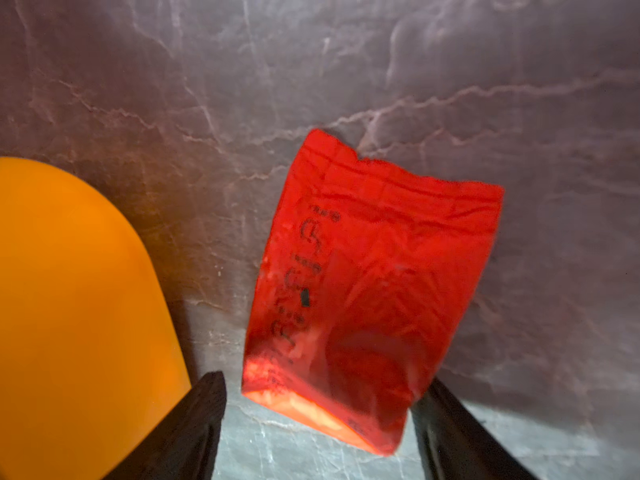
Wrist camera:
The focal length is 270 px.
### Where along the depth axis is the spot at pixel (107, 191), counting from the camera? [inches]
~4.4in

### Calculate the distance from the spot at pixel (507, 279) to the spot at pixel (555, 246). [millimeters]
~14mm

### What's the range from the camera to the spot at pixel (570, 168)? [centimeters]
~6.7cm

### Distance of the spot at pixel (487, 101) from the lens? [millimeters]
~68mm

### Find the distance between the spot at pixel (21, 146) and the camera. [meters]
~0.117m

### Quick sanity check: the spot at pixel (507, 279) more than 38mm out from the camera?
yes

